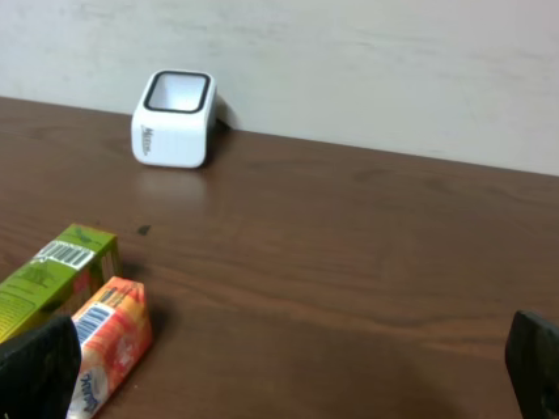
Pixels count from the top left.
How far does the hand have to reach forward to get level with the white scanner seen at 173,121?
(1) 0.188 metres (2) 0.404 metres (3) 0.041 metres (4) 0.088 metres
(2)
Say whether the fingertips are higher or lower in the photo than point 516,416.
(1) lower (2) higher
(2)
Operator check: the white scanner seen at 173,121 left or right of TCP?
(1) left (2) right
(1)
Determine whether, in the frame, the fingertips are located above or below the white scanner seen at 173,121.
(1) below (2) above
(1)
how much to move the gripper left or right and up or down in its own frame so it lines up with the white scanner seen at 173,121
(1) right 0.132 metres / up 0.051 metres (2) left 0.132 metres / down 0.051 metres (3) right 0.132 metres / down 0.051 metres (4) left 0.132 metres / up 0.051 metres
(2)
